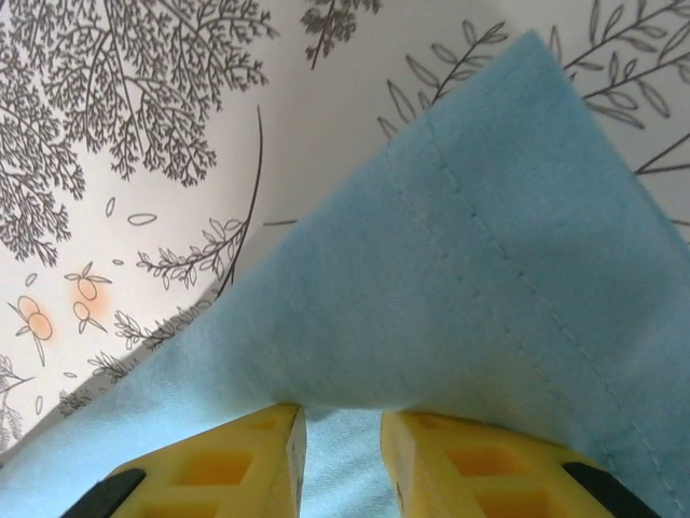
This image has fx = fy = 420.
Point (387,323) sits 77 millimetres from the camera.
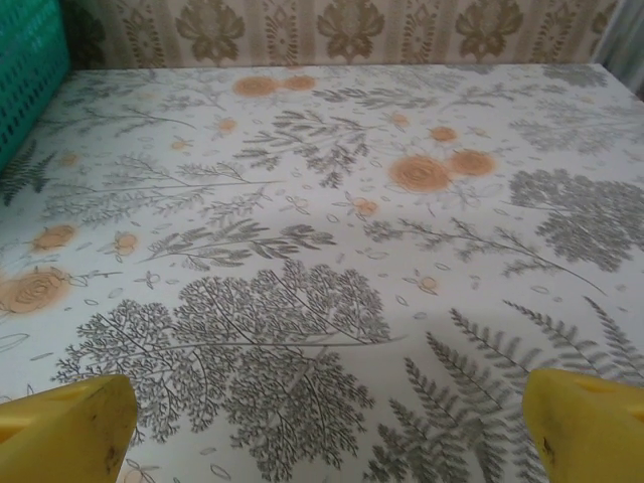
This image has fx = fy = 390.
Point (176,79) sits 367 millimetres from the camera.
